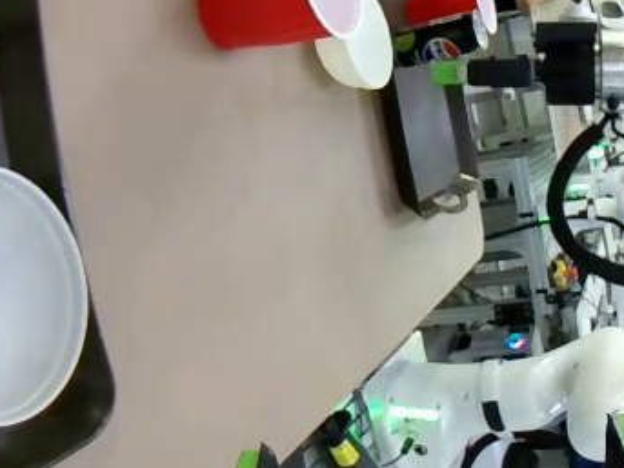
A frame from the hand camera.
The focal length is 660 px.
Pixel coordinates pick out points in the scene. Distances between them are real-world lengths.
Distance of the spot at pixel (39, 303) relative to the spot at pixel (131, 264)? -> ~115 millimeters
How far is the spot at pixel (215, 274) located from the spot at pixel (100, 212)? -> ~128 millimeters
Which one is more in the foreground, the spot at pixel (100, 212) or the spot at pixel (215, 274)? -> the spot at pixel (100, 212)
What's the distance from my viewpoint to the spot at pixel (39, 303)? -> ~331 millimeters
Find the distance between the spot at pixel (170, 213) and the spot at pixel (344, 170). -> ~295 millimeters
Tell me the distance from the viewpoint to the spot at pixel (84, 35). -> ~418 millimeters
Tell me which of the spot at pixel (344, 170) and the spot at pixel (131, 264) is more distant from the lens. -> the spot at pixel (344, 170)
